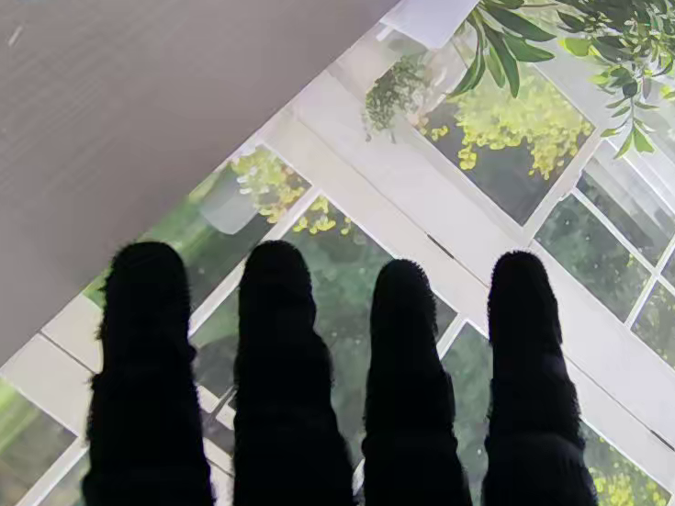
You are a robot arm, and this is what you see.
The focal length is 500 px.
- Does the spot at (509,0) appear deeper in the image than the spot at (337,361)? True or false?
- true
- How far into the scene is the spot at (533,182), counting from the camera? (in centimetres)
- ~59.8 centimeters
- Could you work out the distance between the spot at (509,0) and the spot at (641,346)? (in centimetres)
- ~48.0 centimeters
